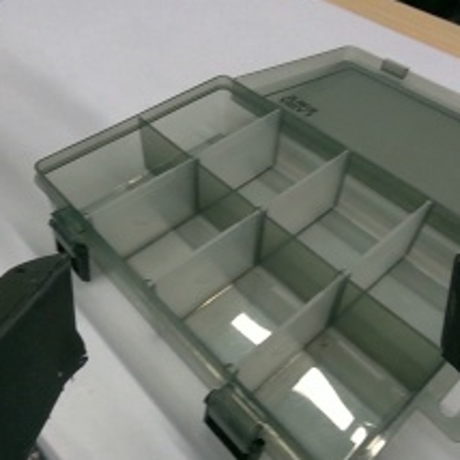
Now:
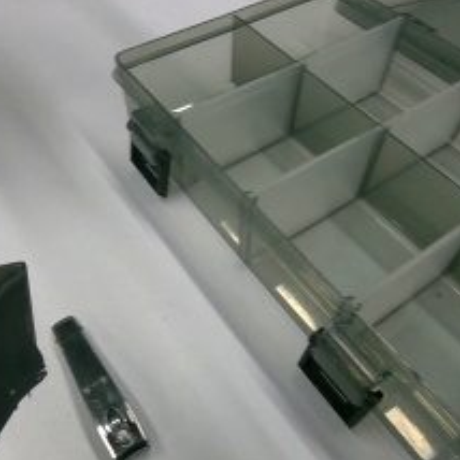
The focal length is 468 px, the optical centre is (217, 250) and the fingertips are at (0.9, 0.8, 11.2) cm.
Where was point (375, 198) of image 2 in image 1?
[269, 265]
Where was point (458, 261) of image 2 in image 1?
[337, 315]
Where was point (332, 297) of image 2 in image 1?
[217, 366]
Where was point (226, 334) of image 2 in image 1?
[145, 400]
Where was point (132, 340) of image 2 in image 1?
[63, 415]
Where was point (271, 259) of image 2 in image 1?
[175, 333]
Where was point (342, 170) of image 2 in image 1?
[235, 247]
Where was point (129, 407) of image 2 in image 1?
out of view
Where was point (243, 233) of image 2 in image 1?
[152, 311]
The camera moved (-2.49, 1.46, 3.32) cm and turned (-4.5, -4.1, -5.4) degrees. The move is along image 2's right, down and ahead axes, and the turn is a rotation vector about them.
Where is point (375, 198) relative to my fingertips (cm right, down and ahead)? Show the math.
Same point in image 1: (269, 265)
Lens distortion: small
Without the rotation = (269, 265) rotated by (4.5, 4.1, 5.4) degrees = (303, 235)
Parallax in x = 303 − 375 = -72 px
Pixels from centre = 303 − 217 = 86 px
Depth = (focal length × move right − pixels from centre × move ahead) / parallax = (468 × (-2.49) − 86 × 3.32) / (-72) = (-1165.32 − 285.52) / (-72) = -1450.84 / (-72) = 20.2 cm
Right of the camera = (x − centre x) × depth / focal length = (375 − 217) × 20.2 / 468 = 6.8 cm
Down from the camera = (y − centre y) × depth / focal length = (198 − 250) × 20.2 / 468 = -2.2 cm
Offset = (right, down, depth) − fingertips = (6.8, -2.2, 20.2) − (0.9, 0.8, 11.2) = (5.9, -3.0, 9.0) cm
Between the fingers? no
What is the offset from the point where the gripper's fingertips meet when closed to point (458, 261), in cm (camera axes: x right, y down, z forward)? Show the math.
Same point in image 1: (337, 315)
Lens distortion: small
Without the rotation = (337, 315) rotated by (4.5, 4.1, 5.4) degrees = (367, 292)
Parallax in x = 367 − 458 = -91 px
Pixels from centre = 367 − 217 = 150 px
Depth = (focal length × move right − pixels from centre × move ahead) / parallax = (468 × (-2.49) − 150 × 3.32) / (-91) = (-1165.32 − 498) / (-91) = -1663.32 / (-91) = 18.3 cm
Right of the camera = (x − centre x) × depth / focal length = (458 − 217) × 18.3 / 468 = 9.4 cm
Down from the camera = (y − centre y) × depth / focal length = (261 − 250) × 18.3 / 468 = 0.4 cm
Offset = (right, down, depth) − fingertips = (9.4, 0.4, 18.3) − (0.9, 0.8, 11.2) = (8.5, -0.4, 7.1) cm
Between the fingers? no
